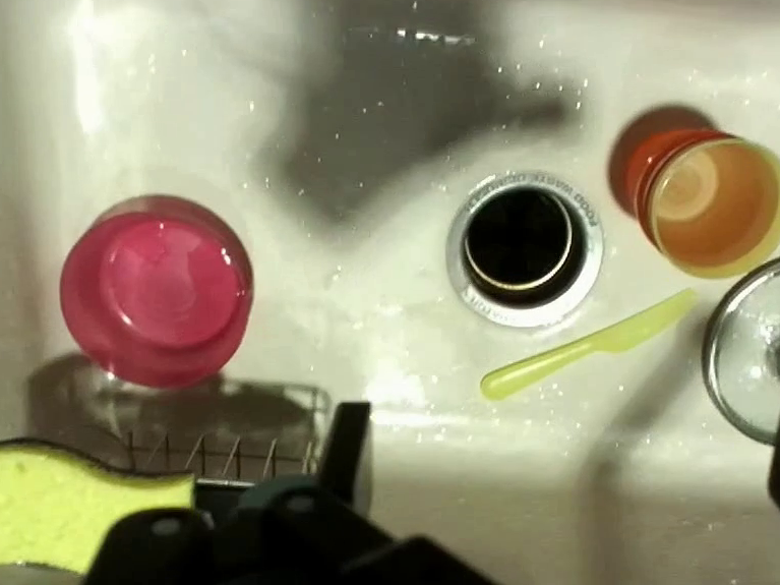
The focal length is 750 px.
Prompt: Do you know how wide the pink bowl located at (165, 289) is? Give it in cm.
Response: It measures about 12.2 cm.

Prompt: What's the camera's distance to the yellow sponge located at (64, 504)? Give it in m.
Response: 0.407 m.

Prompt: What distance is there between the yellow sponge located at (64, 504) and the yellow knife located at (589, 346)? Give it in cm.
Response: My estimate is 36.6 cm.

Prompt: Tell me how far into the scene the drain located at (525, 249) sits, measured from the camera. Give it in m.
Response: 0.548 m or so.

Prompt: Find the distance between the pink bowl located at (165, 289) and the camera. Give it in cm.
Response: 52.9 cm from the camera.

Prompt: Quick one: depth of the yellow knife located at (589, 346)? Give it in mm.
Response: Roughly 563 mm.

